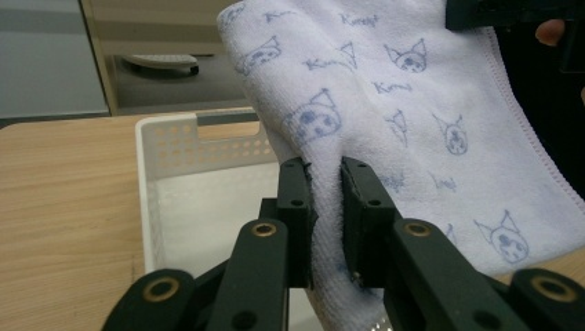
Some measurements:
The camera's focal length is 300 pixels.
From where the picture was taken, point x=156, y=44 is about 125.1 cm away.
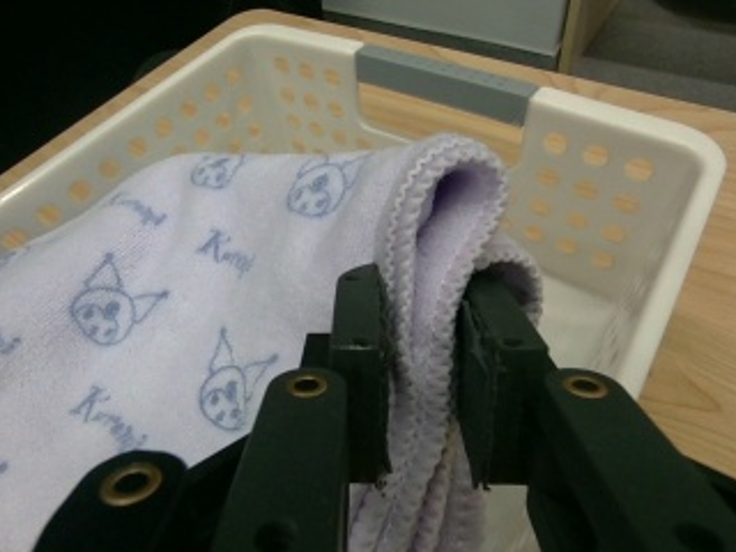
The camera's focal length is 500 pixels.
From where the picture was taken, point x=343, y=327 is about 7.9 cm away.
